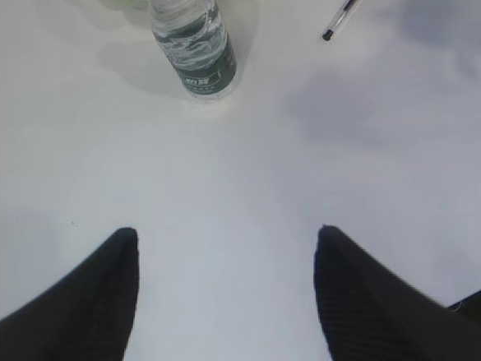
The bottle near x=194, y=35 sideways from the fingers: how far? My estimate is 22 millimetres to the left.
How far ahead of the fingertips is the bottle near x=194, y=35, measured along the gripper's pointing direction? The bottle near x=194, y=35: 223 millimetres.
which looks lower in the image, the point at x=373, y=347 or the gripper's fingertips The point at x=373, y=347 is lower in the image.
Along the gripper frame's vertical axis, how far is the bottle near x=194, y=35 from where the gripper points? It's 43 millimetres up.
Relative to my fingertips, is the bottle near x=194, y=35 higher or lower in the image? The bottle near x=194, y=35 is higher in the image.
